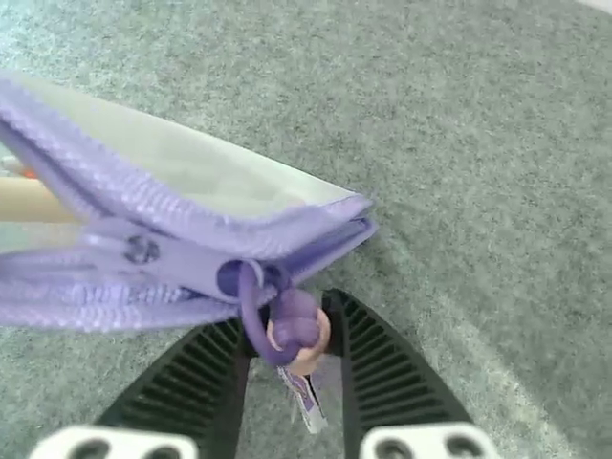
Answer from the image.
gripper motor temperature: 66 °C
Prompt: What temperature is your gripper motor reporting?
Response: 66 °C

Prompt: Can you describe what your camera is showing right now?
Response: Black ridged gripper fingers are at the purple zip pull of a whitish, partly see-through pouch, above a speckled grey surface.

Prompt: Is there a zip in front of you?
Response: Yes, there is a purple zip with a pull on it.

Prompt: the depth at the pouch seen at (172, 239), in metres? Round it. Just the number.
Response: 0.10

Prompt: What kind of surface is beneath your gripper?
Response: A speckled grey surface

